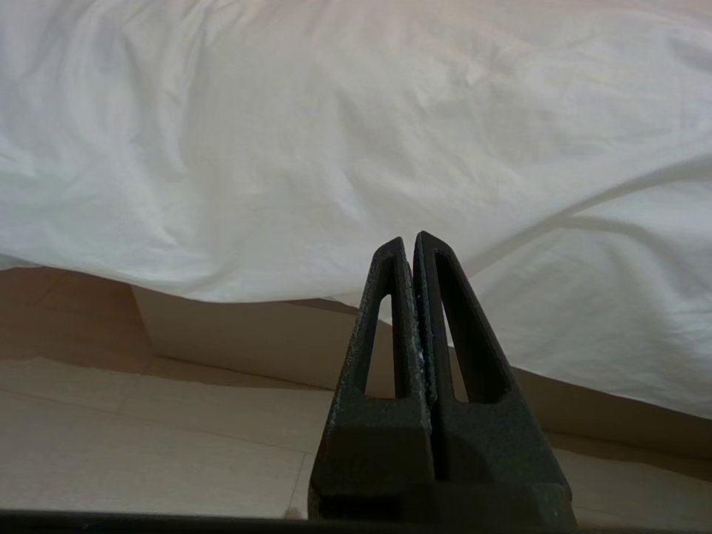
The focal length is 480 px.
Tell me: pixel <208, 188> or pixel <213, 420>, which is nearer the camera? Pixel <208, 188>.
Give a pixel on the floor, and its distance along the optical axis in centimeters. <78, 437>, 83.1 cm
